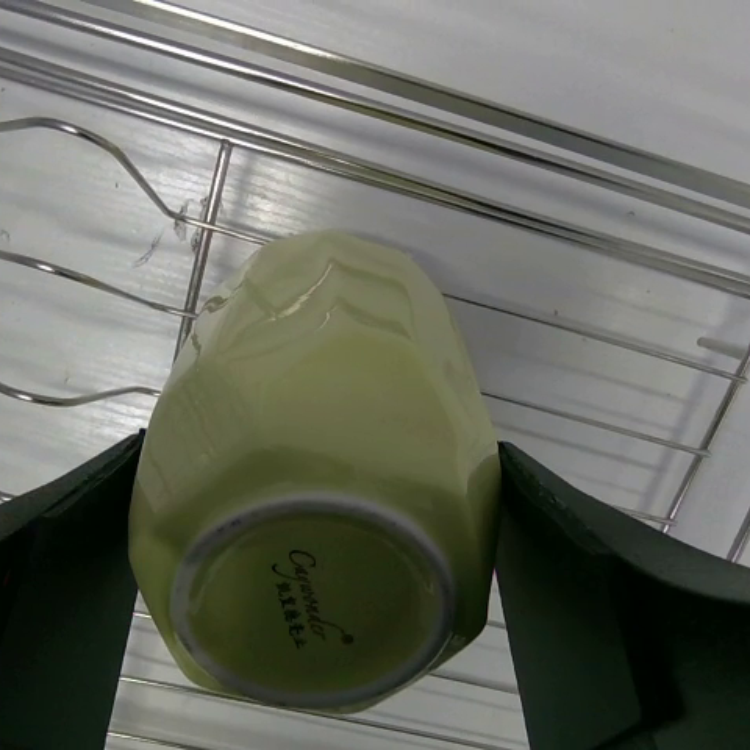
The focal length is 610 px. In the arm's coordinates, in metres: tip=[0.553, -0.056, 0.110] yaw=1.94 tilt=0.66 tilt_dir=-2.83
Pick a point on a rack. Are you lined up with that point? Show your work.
Rack: at (717, 367)
Going straight down, the gripper lands at: (325, 451)
Gap right in the image ≈ 0.154 m
Gap up in the image ≈ 0.002 m
Image right, in the arm's axes = (cos(yaw), sin(yaw)) = (cos(1.94), sin(1.94)) = (-0.361, 0.933)
Image up, in the arm's axes = (-sin(yaw), cos(yaw)) = (-0.933, -0.361)
Move = gap right * image right + gap up * image up = 0.154 * (-0.361, 0.933) + 0.002 * (-0.933, -0.361) = (-0.057, 0.143) m
Target = tip + move = (0.553, -0.056) + (-0.057, 0.143) = (0.496, 0.087) m
Distance to move = sqrt((-0.057)^2 + 0.143^2) = 0.154 m
Lined up (within 0.02 m)? 0.154 >= 0.02, so no
